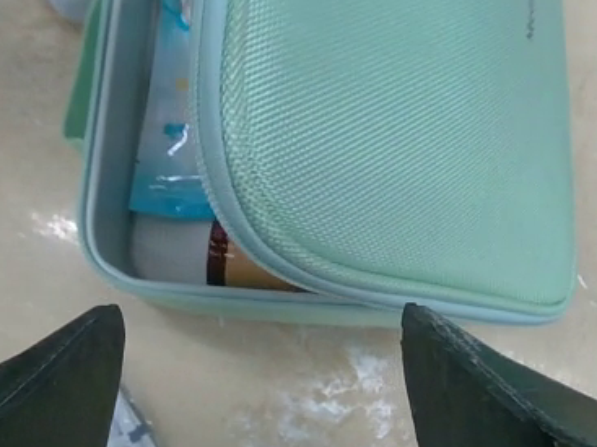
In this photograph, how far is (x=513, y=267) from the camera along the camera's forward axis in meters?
0.237

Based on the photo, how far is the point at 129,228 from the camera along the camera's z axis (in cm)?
36.6

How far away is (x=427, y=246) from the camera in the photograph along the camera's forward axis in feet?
0.637

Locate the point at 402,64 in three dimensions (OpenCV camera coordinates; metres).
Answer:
(0.030, -0.046, 0.190)

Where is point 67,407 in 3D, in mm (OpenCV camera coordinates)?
(-39, 31, 105)

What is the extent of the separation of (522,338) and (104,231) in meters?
0.243

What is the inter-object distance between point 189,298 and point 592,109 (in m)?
0.282

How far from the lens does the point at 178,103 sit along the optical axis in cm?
37.9

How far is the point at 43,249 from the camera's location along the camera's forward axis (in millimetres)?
382

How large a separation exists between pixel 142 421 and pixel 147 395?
0.017 m

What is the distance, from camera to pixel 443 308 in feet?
0.675

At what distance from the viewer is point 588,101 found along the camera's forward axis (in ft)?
1.354

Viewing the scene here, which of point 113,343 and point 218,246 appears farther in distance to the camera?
point 218,246

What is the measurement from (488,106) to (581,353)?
8.40 inches

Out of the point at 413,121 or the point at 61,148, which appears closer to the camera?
the point at 413,121

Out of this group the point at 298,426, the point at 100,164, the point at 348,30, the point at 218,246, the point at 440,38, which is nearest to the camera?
the point at 348,30

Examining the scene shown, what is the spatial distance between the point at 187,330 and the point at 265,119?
9.63 inches

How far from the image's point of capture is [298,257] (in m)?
0.160

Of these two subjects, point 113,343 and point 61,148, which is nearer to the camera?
point 113,343

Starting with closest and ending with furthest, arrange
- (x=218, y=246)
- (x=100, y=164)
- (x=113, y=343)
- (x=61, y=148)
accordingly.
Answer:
(x=113, y=343)
(x=100, y=164)
(x=218, y=246)
(x=61, y=148)

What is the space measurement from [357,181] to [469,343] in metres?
0.066

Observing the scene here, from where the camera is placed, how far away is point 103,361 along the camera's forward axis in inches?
5.08

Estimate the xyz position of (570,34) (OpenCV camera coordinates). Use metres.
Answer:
(0.175, -0.122, 0.424)
